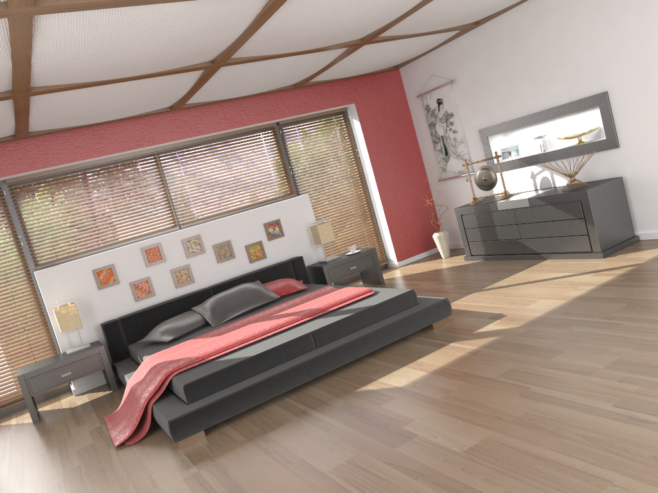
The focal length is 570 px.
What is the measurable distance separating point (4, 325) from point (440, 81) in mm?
5296

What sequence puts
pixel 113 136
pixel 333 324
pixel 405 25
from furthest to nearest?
1. pixel 113 136
2. pixel 405 25
3. pixel 333 324

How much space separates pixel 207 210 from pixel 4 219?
1.93 metres

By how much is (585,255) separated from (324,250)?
2.66 m

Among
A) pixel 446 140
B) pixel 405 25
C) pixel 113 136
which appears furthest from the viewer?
pixel 446 140

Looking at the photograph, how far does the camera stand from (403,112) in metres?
7.30

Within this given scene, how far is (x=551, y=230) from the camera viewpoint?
5.29 m

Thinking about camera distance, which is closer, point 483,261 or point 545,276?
point 545,276

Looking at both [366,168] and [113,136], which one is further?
[366,168]

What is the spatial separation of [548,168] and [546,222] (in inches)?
19.6

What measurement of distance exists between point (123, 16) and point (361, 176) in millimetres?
4512

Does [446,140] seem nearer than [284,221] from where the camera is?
No

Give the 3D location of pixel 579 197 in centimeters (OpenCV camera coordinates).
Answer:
(217, -43, 493)

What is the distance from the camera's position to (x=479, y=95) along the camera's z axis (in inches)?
247

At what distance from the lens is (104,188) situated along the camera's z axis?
5.72 meters

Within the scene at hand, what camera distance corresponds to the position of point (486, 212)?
5.96m

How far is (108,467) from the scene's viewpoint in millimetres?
3354

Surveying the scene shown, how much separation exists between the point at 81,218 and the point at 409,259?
3.85 metres

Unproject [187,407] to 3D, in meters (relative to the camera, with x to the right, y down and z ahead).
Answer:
(-0.85, 0.97, 3.44)

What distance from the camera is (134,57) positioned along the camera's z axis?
3.51m

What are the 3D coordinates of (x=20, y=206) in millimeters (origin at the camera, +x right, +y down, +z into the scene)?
(-2918, -380, 5386)

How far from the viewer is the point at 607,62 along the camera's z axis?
495 cm

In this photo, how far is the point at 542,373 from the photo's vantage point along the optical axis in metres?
2.98
